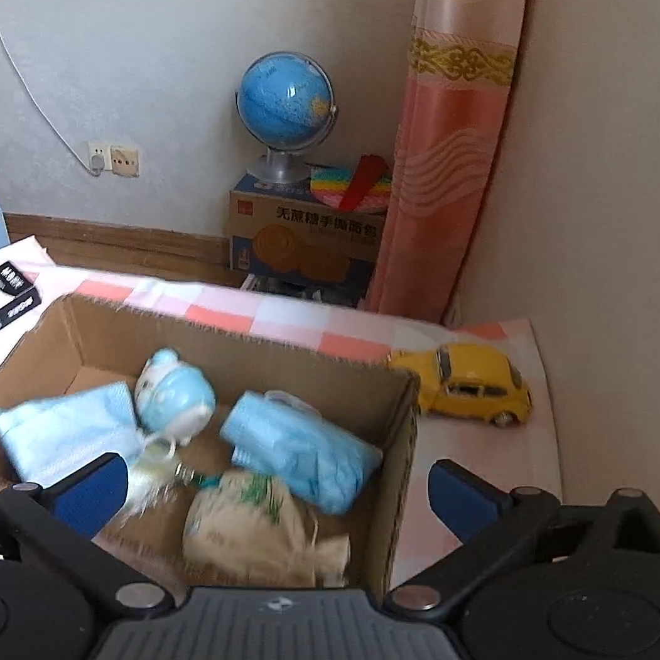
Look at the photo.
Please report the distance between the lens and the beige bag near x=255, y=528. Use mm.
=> 224 millimetres from the camera.
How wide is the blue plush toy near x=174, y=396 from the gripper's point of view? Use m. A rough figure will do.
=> 0.05 metres
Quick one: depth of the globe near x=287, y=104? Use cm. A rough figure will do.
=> The camera is 82 centimetres from the globe near x=287, y=104.
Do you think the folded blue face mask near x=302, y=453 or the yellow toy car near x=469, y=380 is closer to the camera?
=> The nearer one is the folded blue face mask.
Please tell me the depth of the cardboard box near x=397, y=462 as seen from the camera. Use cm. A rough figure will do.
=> Close to 23 centimetres.
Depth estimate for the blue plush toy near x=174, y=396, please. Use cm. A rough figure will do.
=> 26 centimetres.
